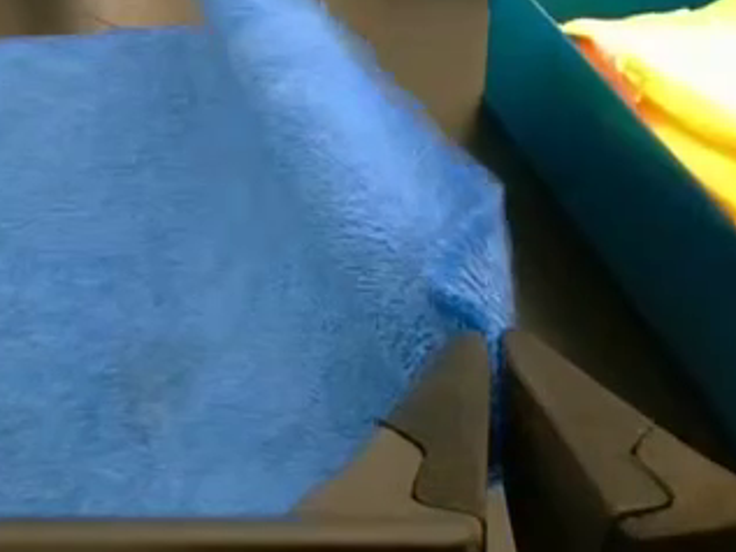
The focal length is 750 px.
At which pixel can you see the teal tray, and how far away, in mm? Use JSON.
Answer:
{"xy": [669, 230], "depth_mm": 234}

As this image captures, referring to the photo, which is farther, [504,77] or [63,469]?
[504,77]

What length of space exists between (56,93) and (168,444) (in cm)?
15.9

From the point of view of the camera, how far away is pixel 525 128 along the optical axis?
0.302m

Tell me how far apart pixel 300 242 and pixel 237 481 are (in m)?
0.087

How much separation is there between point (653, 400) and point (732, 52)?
130mm

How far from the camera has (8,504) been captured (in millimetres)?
209

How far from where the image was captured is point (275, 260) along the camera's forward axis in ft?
0.863

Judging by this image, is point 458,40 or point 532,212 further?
point 458,40

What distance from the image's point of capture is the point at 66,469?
0.216m

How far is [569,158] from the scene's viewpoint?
276mm

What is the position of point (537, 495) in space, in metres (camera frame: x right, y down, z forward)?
(0.018, 0.024, 0.081)

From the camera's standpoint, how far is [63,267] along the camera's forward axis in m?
0.255

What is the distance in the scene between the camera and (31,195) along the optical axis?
0.271 m

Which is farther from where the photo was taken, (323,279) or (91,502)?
(323,279)

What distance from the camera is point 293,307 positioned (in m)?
0.251

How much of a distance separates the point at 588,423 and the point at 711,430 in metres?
0.198

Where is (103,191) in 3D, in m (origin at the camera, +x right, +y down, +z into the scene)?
(-0.095, -0.031, 0.276)
